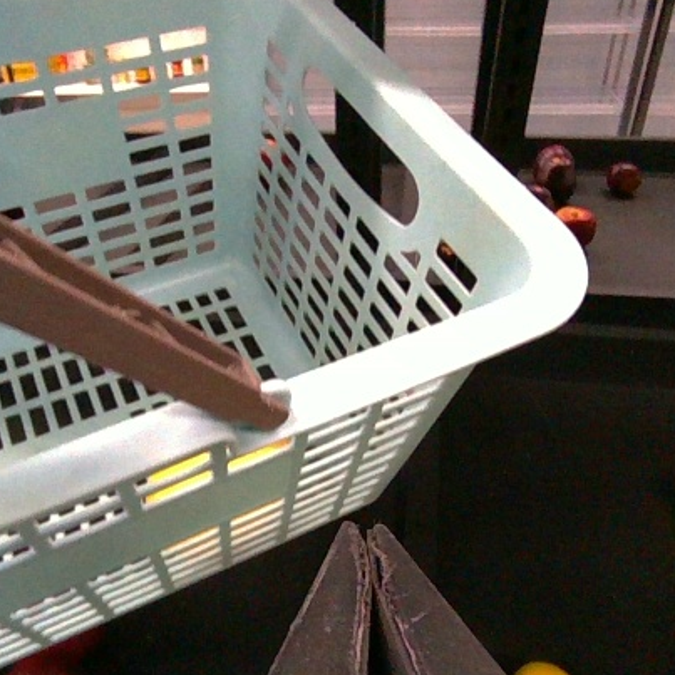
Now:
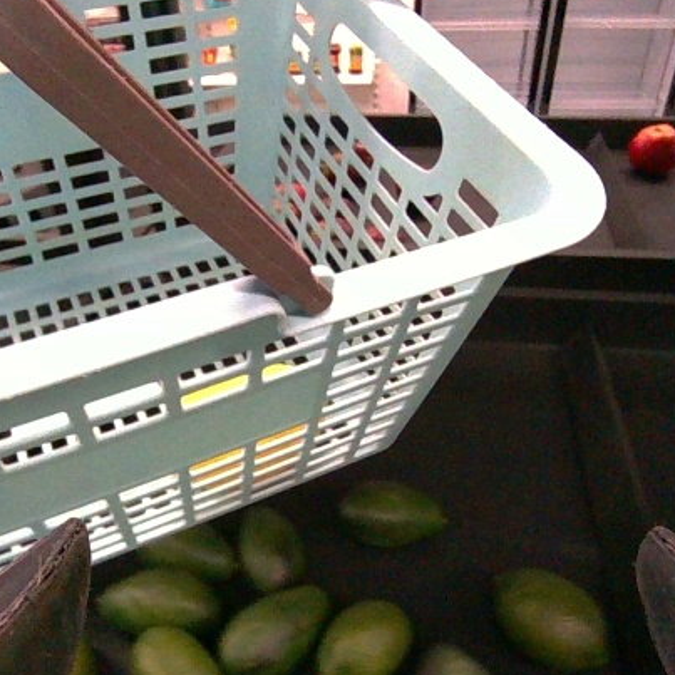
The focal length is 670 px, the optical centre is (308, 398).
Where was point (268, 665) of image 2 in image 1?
out of view
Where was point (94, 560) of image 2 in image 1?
[68, 634]
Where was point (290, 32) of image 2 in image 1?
[262, 68]
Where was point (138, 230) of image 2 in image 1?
[116, 271]
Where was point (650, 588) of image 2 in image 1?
on the gripper
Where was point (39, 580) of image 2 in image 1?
on the gripper
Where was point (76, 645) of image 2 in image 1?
on the gripper
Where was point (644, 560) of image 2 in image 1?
on the gripper
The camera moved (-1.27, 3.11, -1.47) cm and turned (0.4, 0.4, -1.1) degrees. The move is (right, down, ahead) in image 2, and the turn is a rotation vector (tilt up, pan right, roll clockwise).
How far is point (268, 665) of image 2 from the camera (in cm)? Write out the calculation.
Same point in image 1: out of view, so can't triangulate
Estimated depth ~ 41.8 cm
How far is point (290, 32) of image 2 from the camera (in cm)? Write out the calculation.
Same point in image 1: (262, 68)
Lens distortion: small
Without the rotation = (262, 68) rotated by (-0.4, -0.4, 1.1) degrees = (264, 73)
Shift in y = 73 - 32 = 41 px
Pixels from centre = 73 - 398 = -325 px
Depth = (focal length * move down - pixels from centre * move ahead) / shift = (670 * 3.11 - (-325) * (-1.47)) / 41 = (2083.7 - 477.75) / 41 = 1605.95 / 41 = 39.2 cm
